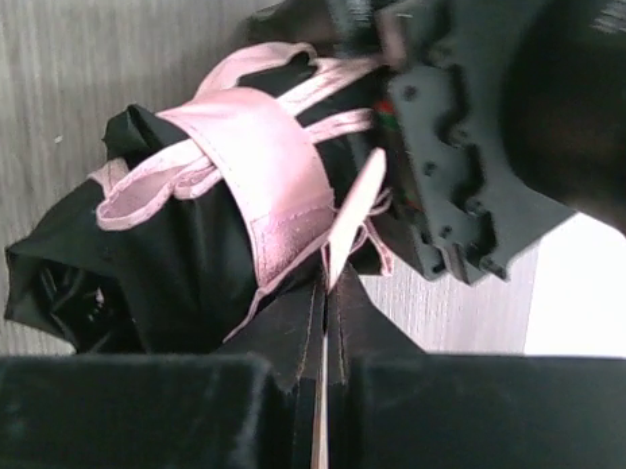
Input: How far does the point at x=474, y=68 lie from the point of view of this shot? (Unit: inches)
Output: around 4.4 in
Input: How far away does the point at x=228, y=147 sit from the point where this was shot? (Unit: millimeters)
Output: around 116 mm
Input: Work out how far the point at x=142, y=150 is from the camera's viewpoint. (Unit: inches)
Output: around 4.7 in
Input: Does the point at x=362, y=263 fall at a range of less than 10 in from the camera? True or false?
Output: true
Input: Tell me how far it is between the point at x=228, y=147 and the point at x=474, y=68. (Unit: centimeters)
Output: around 5.7 cm
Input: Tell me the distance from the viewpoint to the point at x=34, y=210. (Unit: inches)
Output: around 5.7 in
